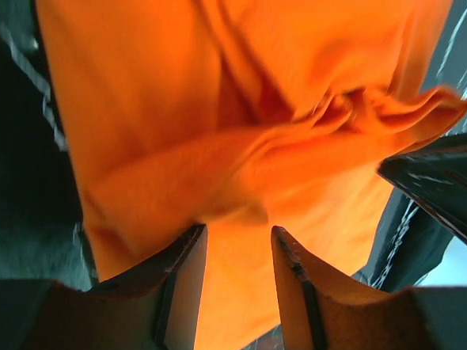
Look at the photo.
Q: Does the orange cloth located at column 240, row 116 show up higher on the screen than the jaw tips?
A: yes
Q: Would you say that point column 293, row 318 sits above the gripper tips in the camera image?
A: no
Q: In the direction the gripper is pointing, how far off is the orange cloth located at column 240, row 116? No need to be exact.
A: ~1 in
